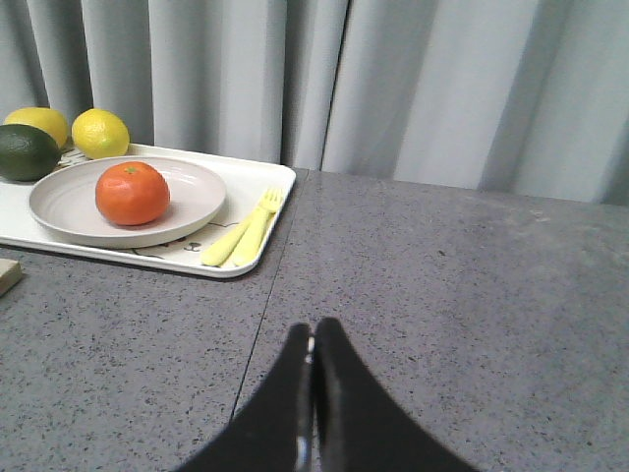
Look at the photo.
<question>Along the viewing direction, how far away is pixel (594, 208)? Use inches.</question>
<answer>The camera is separated from pixel (594, 208) by 26.0 in.</answer>
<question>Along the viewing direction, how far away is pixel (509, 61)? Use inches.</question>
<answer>The camera is separated from pixel (509, 61) by 23.9 in.</answer>
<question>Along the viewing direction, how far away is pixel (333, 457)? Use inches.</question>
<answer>The camera is separated from pixel (333, 457) by 2.6 in.</answer>
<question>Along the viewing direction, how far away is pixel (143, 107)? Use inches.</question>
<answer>The camera is separated from pixel (143, 107) by 28.4 in.</answer>
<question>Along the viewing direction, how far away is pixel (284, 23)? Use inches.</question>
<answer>The camera is separated from pixel (284, 23) by 24.4 in.</answer>
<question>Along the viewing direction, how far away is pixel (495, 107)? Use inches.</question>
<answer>The camera is separated from pixel (495, 107) by 25.1 in.</answer>
